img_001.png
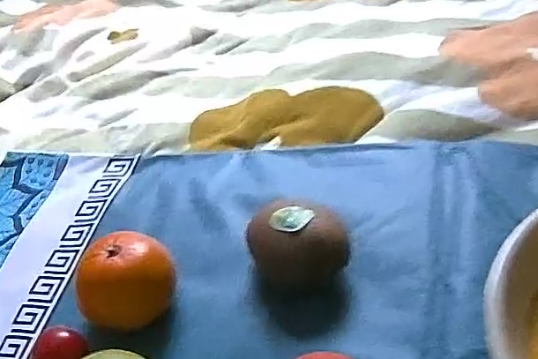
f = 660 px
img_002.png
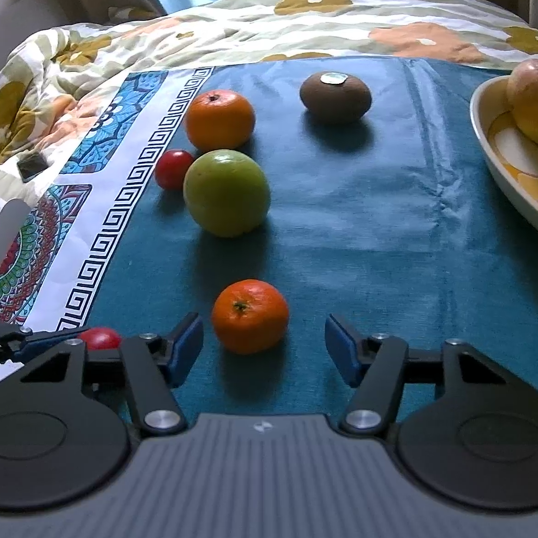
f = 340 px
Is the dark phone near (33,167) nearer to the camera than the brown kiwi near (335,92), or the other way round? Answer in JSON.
{"result": "brown kiwi"}
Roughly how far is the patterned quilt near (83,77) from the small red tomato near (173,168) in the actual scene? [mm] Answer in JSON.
{"result_mm": 949}
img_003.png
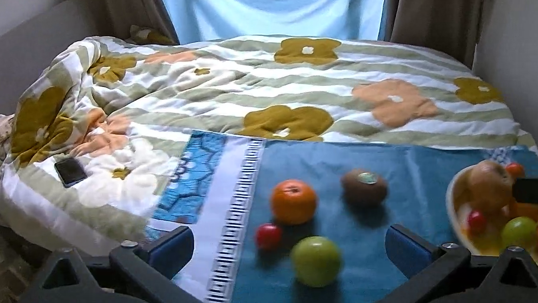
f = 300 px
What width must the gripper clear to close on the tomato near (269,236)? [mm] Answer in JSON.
{"result_mm": 31}
